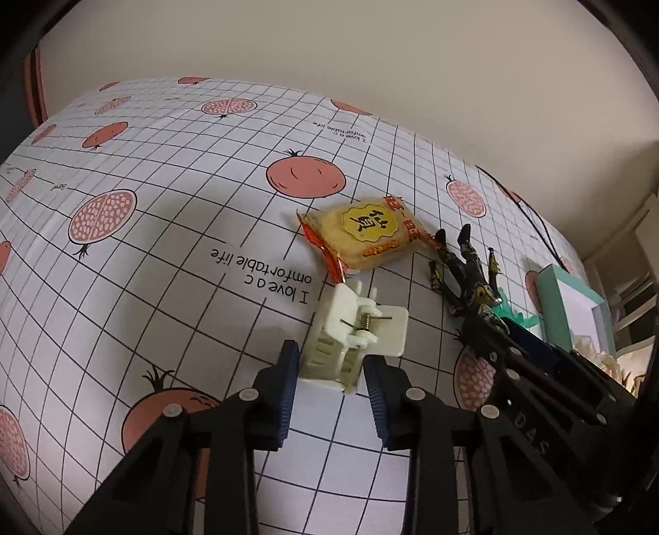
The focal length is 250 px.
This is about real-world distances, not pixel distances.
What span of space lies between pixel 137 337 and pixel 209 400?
53mm

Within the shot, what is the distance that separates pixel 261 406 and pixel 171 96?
413mm

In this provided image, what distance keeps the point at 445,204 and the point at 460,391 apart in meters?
0.182

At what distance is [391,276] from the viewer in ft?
0.548

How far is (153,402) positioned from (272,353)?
70 millimetres

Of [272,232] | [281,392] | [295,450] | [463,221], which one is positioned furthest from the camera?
[463,221]

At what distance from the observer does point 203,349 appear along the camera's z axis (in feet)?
0.377

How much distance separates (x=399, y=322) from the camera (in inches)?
4.01

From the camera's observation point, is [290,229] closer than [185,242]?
No

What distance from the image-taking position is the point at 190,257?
0.137 meters

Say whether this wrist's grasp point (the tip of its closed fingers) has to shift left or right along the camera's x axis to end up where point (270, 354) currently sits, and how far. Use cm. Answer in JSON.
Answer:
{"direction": "left", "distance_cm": 2.9}

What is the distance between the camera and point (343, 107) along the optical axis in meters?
0.292

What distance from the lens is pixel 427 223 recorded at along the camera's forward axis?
0.678ft

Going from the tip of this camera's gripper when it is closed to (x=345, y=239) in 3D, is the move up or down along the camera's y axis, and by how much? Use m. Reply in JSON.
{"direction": "up", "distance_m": 0.059}

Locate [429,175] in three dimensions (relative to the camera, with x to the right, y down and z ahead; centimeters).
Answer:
(11.5, -12.4, 25.5)

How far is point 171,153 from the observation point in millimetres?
179

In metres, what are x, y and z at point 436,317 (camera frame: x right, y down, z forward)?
(0.073, 0.023, 0.160)

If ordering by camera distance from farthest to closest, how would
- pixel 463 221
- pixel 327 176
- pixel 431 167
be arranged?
pixel 431 167
pixel 463 221
pixel 327 176

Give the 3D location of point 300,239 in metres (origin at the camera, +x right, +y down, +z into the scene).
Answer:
(-0.018, -0.029, 0.163)

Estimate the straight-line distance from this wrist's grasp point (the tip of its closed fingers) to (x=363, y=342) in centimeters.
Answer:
3.6

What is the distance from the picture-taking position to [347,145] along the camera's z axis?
0.239 m

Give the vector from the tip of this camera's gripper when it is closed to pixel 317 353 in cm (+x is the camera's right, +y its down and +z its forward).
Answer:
(-0.5, -0.4, -2.4)

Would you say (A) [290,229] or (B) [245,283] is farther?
(A) [290,229]

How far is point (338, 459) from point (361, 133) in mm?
310

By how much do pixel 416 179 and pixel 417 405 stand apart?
0.236 m

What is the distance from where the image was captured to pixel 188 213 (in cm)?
15.2
